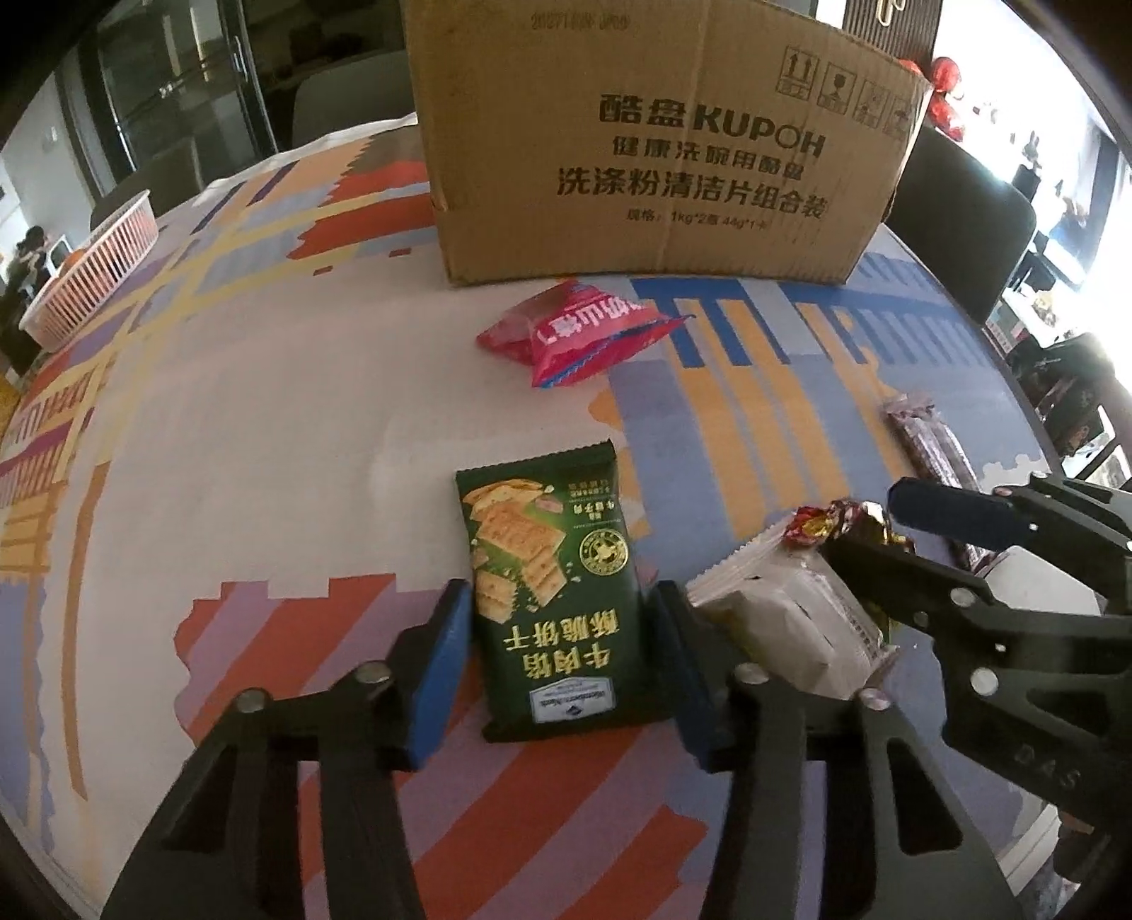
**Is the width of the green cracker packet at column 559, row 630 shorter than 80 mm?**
Yes.

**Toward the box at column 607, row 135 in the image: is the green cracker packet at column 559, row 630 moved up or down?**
Up.

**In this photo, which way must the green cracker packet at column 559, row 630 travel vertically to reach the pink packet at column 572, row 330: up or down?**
Up.

